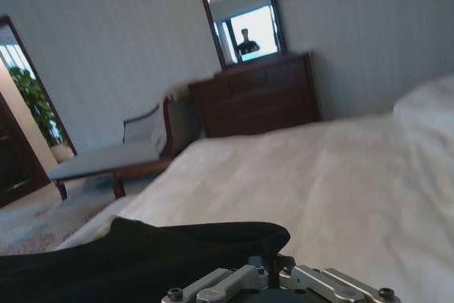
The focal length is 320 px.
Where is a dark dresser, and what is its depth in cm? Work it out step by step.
Position in the image: (263, 96)
Edges: (198, 110), (313, 85)
Apparent size = sqrt((313 - 198)^2 + (110 - 85)^2) = 118 px
True size: about 111.0 cm
Depth = focal length * true size / apparent size = 320 * 111.0 / 118 = 301.0 cm
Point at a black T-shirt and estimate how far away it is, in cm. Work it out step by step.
Position in the image: (249, 46)
Edges: (238, 49), (257, 44)
Apparent size = sqrt((257 - 238)^2 + (49 - 44)^2) = 20 px
True size: about 19.3 cm
Depth = focal length * true size / apparent size = 320 * 19.3 / 20 = 308.8 cm
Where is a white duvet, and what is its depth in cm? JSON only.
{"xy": [398, 199], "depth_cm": 67.0}
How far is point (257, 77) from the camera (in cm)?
281.4
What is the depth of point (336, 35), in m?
2.95
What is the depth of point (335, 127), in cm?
132.9
